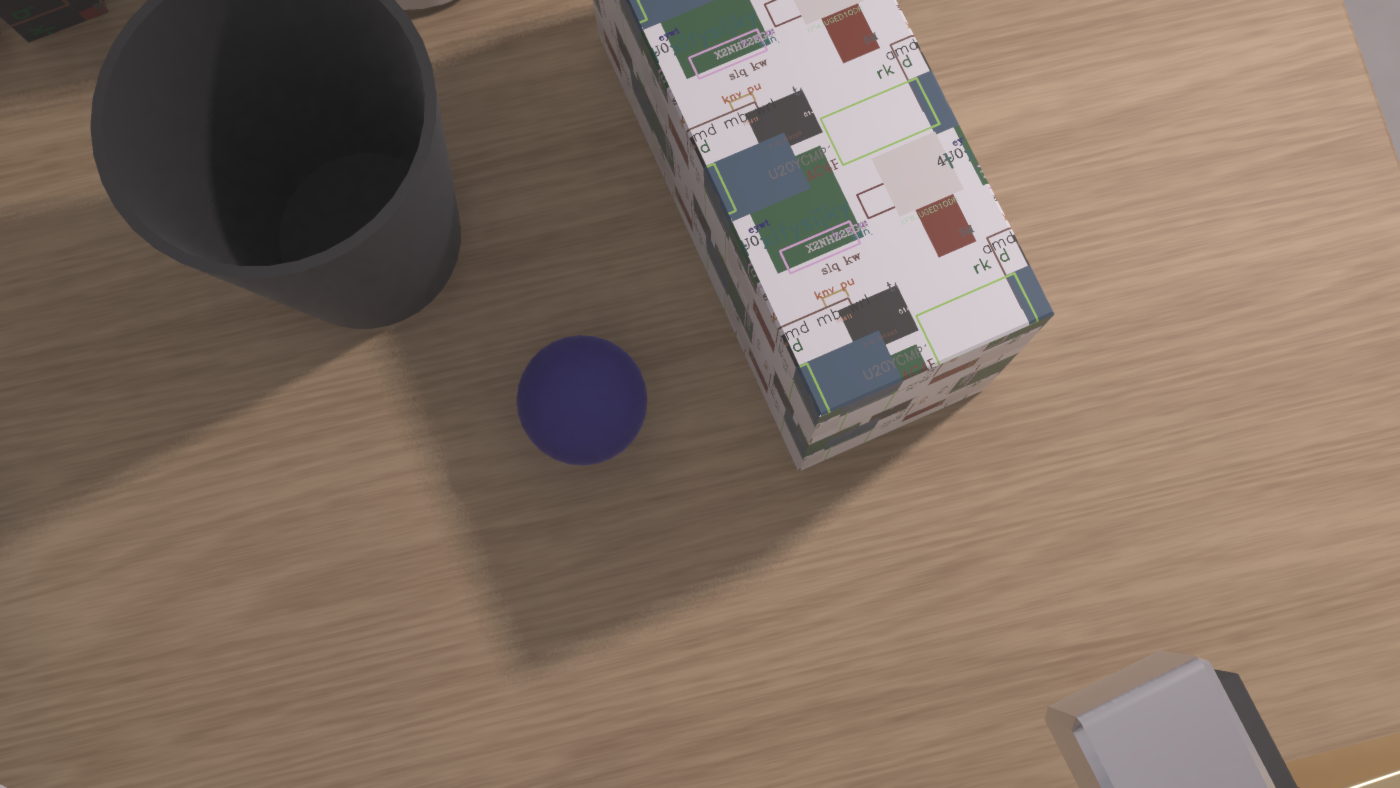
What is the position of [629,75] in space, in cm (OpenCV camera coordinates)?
(-2.2, -9.8, 43.9)

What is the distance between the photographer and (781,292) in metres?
0.357

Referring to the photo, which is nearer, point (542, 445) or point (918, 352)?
point (918, 352)

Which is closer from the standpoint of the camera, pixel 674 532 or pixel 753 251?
pixel 753 251

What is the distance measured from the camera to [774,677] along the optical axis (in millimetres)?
436

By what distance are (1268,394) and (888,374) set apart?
16.6 cm

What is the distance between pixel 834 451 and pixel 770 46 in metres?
0.129

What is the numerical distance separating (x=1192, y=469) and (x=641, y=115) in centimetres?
20.7

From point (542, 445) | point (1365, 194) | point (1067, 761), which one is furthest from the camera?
point (1365, 194)

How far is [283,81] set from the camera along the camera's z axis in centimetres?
41.9

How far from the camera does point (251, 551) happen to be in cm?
44.6

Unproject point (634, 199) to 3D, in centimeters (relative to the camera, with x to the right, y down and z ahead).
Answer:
(-2.2, -6.4, 46.6)

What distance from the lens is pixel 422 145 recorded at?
1.172ft

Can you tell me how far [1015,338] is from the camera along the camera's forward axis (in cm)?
36.8

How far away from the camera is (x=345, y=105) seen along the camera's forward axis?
43.7 centimetres

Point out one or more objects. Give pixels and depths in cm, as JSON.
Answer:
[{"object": "cup", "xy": [283, 151], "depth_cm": 44.7}]

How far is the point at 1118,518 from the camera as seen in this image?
1.457 ft

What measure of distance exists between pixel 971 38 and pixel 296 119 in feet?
0.726
